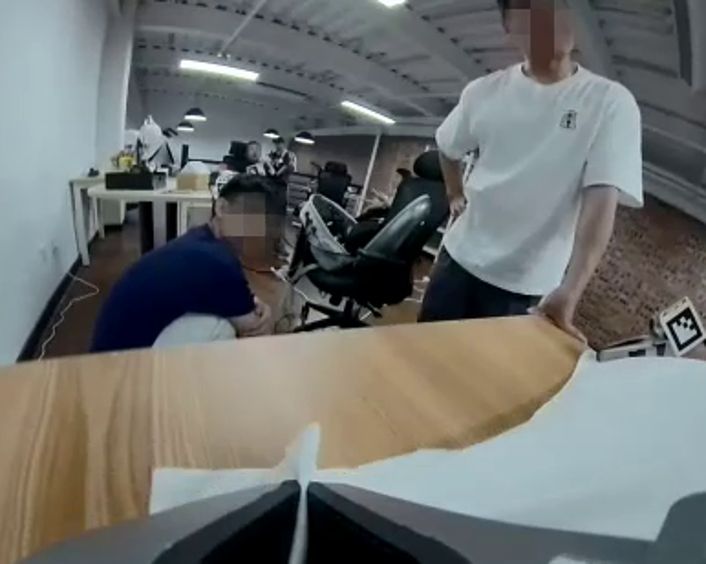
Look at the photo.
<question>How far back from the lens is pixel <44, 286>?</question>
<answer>roughly 1.04 m</answer>
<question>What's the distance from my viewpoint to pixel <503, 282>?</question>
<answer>roughly 0.83 m</answer>
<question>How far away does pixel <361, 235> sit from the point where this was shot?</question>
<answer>roughly 1.43 m</answer>
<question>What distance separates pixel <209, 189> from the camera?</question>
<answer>roughly 1.28 m</answer>
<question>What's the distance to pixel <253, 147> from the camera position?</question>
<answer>roughly 3.00 m</answer>
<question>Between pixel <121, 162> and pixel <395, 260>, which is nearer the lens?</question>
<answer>pixel <395, 260></answer>
